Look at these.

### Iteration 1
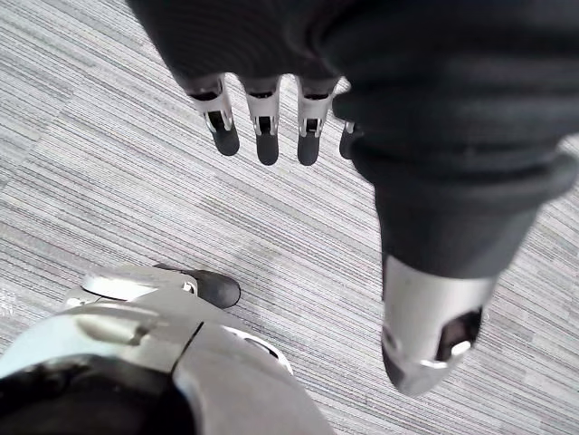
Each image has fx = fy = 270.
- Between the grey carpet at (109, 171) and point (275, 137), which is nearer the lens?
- Point (275, 137).
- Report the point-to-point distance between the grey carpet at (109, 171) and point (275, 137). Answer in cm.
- 48.8 centimeters.
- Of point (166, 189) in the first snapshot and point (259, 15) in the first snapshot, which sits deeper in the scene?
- Point (166, 189) in the first snapshot.

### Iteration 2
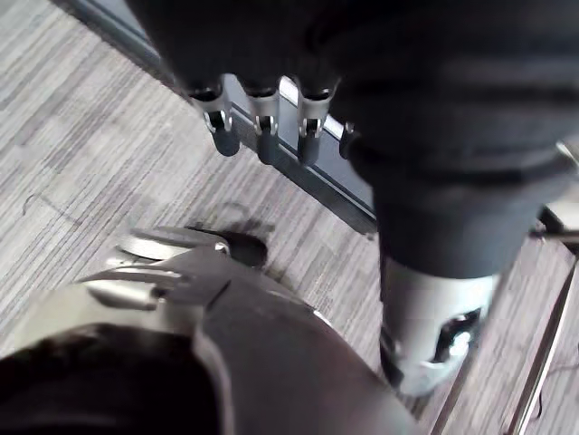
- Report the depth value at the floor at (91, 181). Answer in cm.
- 52.0 centimeters.
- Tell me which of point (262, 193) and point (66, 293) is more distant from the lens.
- Point (262, 193).
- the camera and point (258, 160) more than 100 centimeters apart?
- Nope.

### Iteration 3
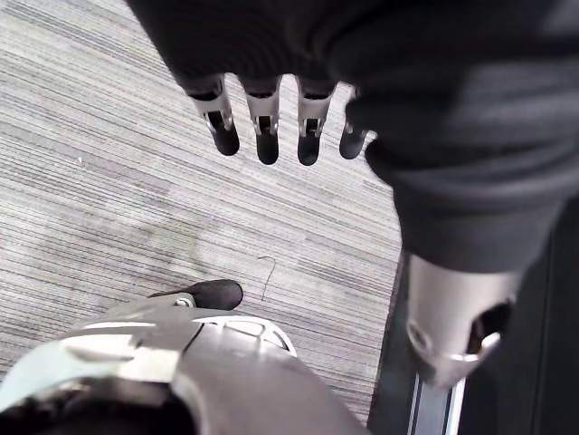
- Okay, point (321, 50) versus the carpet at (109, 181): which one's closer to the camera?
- Point (321, 50).
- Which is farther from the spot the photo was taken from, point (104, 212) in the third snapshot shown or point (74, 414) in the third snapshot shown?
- Point (104, 212) in the third snapshot shown.
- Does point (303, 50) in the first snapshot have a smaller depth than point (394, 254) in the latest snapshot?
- Yep.

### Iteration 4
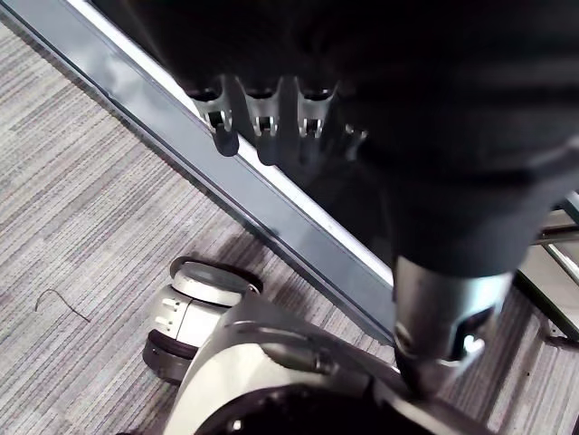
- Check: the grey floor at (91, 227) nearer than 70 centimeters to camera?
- Yep.
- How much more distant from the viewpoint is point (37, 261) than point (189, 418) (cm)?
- 38.9 centimeters.
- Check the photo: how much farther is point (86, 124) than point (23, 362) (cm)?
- 8.9 centimeters.

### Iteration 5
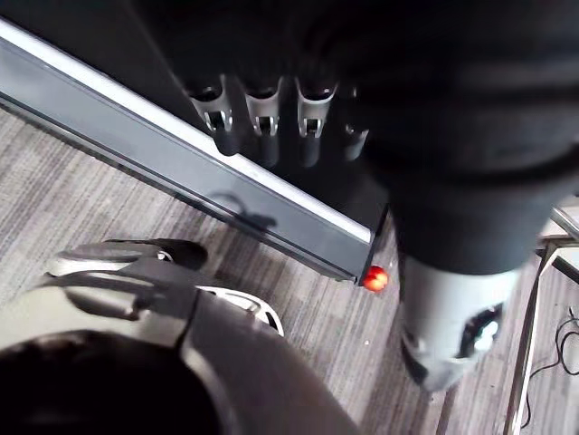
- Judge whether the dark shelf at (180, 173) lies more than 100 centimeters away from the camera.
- Nope.
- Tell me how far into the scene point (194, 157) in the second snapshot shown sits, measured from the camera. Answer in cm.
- 57.1 centimeters.
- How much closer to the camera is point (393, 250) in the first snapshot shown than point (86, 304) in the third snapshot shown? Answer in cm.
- 42.9 centimeters.
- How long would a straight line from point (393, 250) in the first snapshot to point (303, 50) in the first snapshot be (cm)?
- 5.6 centimeters.
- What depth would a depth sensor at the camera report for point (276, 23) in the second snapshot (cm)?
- 6.3 centimeters.
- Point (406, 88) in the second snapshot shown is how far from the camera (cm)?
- 5.4 centimeters.
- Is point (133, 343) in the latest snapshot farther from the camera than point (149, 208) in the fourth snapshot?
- Nope.
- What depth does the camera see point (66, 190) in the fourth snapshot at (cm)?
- 52.8 centimeters.
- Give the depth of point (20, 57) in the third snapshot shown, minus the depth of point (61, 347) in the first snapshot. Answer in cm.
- 42.2 centimeters.
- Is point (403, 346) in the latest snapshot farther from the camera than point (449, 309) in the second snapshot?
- Yep.
